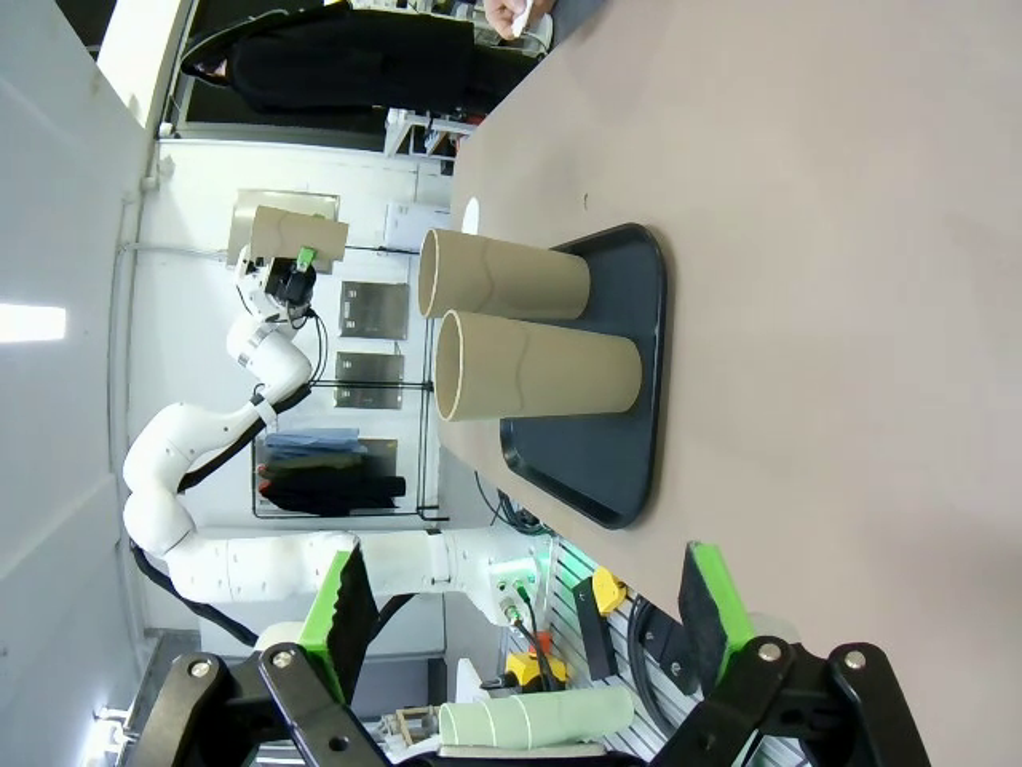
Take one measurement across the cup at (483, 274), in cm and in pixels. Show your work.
Physical size ≈ 16.6 cm
Opposite edges: (420, 273), (590, 276)
Size in the image = √((590 - 420)² + (276 - 273)²) = 170 px
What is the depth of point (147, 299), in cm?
366.8
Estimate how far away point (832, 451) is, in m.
0.291
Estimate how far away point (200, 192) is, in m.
3.753
